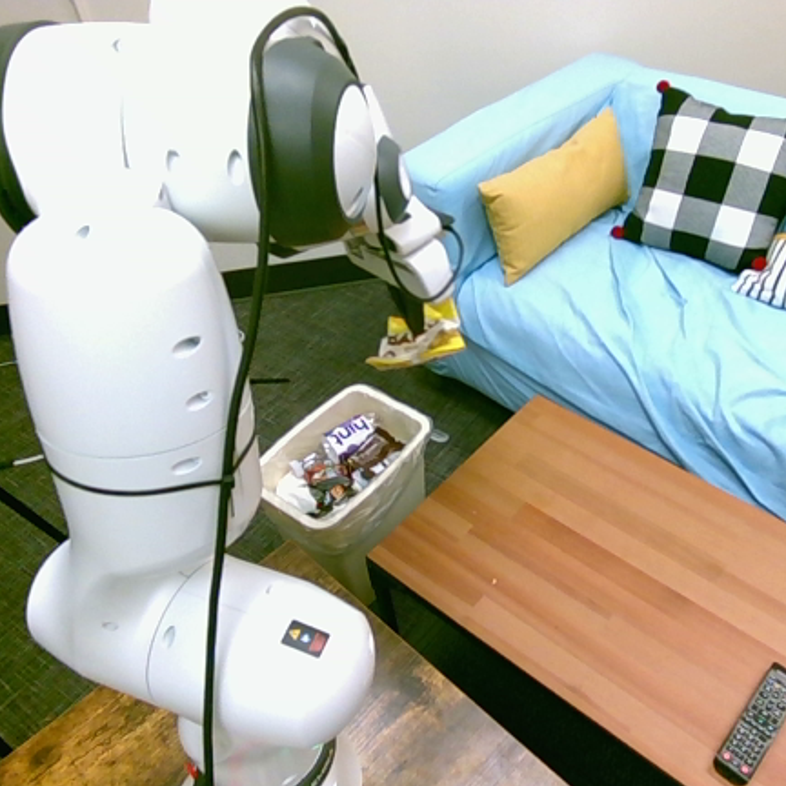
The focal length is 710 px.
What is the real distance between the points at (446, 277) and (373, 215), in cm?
15.8
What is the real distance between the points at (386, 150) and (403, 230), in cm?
11.4
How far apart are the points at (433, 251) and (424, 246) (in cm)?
1.3
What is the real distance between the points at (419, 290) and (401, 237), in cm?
8.3
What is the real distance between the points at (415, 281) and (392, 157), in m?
0.18
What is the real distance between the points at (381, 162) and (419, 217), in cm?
12.6
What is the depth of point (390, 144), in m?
0.76
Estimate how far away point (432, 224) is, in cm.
85.8
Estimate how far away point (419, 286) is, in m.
0.90
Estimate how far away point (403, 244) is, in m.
0.84
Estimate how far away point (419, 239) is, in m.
0.85
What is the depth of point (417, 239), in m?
0.85
